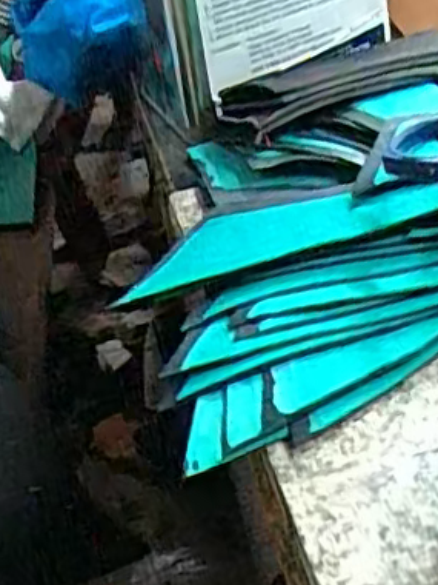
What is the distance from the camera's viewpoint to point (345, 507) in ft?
1.116

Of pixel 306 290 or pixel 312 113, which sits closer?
pixel 306 290

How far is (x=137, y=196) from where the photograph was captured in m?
1.764

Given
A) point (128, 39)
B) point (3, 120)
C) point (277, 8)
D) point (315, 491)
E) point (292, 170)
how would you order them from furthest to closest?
point (3, 120), point (128, 39), point (277, 8), point (292, 170), point (315, 491)

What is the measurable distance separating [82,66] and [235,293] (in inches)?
14.58

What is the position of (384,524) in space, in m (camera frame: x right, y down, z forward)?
(0.063, 0.088, 0.334)

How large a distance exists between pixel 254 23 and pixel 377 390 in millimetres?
259

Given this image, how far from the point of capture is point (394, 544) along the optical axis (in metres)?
0.328

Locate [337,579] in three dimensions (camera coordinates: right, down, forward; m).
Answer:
(0.043, 0.103, 0.319)

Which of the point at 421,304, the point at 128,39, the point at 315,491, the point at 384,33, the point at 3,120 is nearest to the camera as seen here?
the point at 315,491

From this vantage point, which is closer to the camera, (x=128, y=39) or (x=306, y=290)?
(x=306, y=290)

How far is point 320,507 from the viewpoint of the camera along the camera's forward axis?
0.341 m

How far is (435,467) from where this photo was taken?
34.8 centimetres

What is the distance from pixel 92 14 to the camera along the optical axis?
0.631 m

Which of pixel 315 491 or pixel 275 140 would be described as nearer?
pixel 315 491

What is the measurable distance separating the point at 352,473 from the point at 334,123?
8.69 inches

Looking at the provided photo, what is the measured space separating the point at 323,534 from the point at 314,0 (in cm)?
34.1

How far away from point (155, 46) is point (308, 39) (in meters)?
0.142

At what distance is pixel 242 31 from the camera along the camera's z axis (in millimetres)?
522

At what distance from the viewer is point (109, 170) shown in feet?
6.152

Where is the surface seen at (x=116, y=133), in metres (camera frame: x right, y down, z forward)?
(-0.222, -0.343, 1.847)

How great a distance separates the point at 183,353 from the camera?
40.1cm
